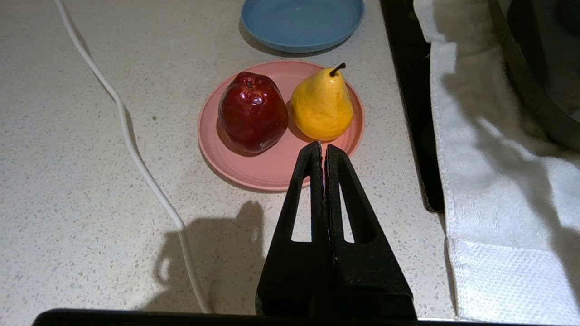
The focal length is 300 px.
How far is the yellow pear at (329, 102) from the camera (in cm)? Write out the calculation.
Physical size ≈ 6.8 cm
Edges: (291, 110), (351, 99)
Apparent size = √((351 - 291)² + (110 - 99)²) = 61 px
Depth = focal length · physical size / apparent size = 300 · 6.8 / 61 = 33.4 cm
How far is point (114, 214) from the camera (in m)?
0.337
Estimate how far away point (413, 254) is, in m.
0.294
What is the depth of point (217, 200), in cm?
34.0
